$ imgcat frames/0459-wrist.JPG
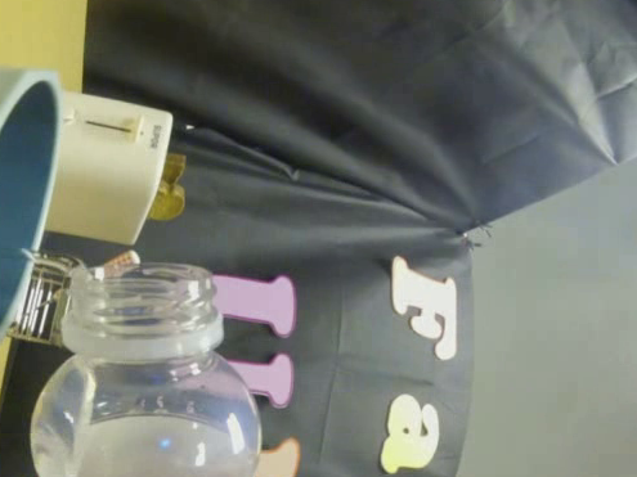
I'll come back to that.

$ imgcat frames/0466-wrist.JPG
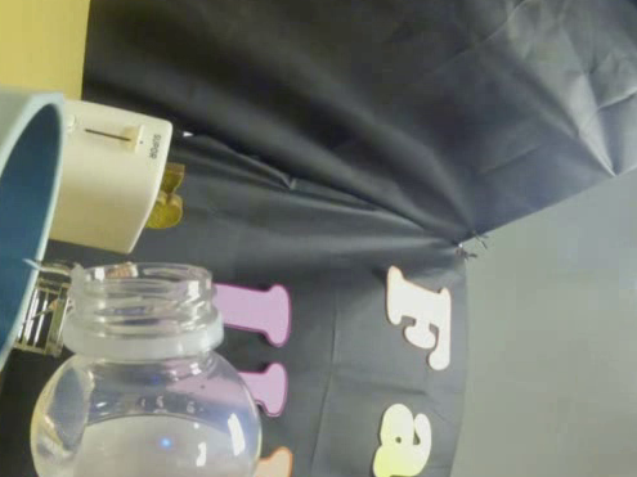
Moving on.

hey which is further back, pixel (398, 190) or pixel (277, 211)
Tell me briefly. Pixel (398, 190) is the farther one.
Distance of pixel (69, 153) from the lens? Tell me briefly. It's about 14.9 inches away.
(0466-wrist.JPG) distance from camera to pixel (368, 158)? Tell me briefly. It's 50.9 inches away.
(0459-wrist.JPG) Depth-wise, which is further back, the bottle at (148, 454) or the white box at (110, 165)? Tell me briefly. The more distant is the white box.
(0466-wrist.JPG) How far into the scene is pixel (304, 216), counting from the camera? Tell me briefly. It's 48.8 inches away.
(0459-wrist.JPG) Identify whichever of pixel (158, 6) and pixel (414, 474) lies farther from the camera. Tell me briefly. Pixel (414, 474) is farther.
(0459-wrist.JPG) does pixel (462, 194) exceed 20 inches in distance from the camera Yes.
